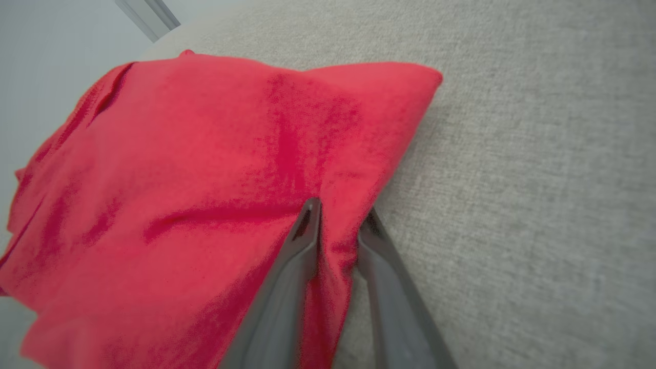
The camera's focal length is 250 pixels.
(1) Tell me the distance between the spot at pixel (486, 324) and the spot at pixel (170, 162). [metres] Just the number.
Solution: 0.126
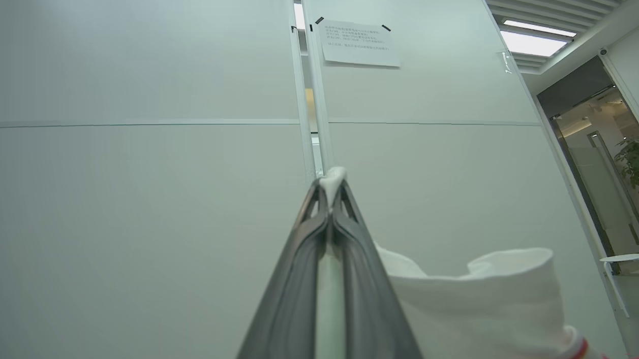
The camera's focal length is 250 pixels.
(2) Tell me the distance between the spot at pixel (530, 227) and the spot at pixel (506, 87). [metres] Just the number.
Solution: 0.545
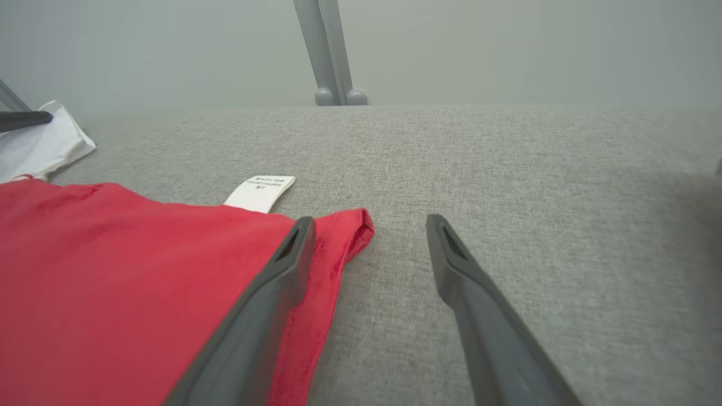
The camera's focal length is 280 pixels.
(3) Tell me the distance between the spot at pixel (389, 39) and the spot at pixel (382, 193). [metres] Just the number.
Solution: 0.399
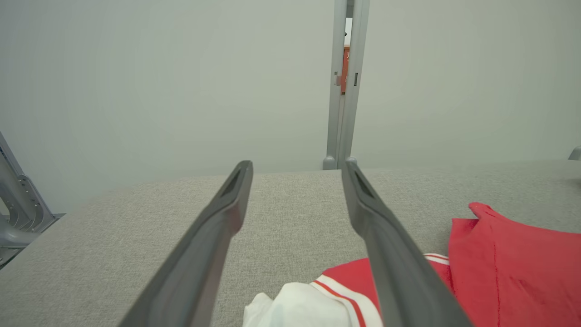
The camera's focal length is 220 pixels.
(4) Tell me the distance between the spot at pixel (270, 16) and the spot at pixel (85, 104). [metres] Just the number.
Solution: 0.572
